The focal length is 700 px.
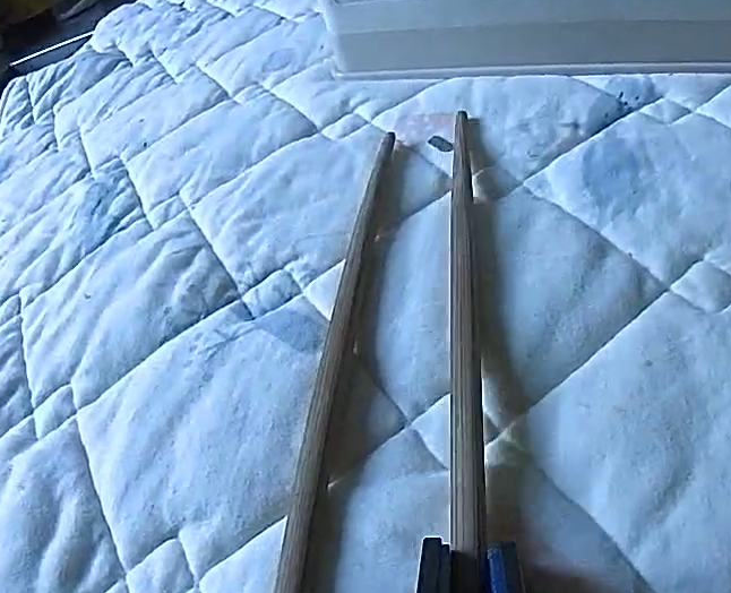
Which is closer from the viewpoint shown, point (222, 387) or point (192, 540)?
point (192, 540)

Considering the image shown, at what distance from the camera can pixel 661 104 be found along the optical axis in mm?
234

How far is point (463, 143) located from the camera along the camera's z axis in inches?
9.31

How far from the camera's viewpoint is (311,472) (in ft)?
0.498

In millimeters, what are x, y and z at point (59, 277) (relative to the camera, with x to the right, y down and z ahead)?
(-120, -10, 256)

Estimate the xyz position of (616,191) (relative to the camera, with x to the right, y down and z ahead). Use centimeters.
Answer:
(7.5, -3.3, 20.1)

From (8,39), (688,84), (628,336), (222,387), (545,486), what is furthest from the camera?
(8,39)

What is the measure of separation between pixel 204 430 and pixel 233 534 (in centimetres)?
3.3

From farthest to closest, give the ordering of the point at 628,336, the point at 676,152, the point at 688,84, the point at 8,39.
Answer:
1. the point at 8,39
2. the point at 688,84
3. the point at 676,152
4. the point at 628,336

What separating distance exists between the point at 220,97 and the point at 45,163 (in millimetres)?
109

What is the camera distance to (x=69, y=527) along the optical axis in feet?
0.530

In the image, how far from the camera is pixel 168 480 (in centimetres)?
16.3

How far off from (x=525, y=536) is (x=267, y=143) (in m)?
0.200

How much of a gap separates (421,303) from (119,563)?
102mm

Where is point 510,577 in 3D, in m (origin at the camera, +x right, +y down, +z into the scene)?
(0.022, 0.044, 0.102)

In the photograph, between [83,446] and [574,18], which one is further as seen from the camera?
[574,18]

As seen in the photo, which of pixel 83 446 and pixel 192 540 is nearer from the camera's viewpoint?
pixel 192 540

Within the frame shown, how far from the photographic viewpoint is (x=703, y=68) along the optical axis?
0.806 ft

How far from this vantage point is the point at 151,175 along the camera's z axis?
0.957 ft

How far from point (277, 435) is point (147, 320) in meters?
0.074

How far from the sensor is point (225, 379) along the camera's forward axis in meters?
0.183

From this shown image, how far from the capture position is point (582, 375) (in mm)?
154

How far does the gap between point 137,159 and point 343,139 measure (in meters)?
0.108
